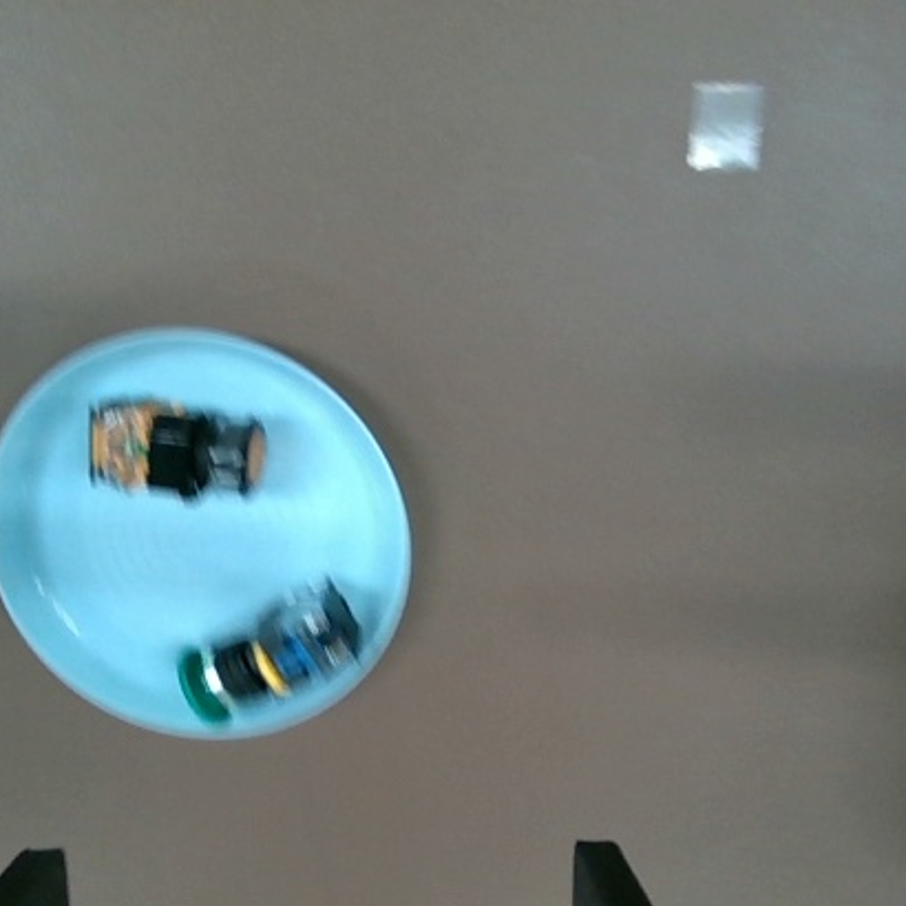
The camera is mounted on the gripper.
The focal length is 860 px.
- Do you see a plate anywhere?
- Yes
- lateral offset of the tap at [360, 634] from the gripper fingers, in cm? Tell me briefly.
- I'd need a view that shows the tap, and this one doesn't.
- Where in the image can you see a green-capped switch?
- [268, 657]
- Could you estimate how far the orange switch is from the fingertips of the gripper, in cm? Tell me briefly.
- 21.6 centimetres.
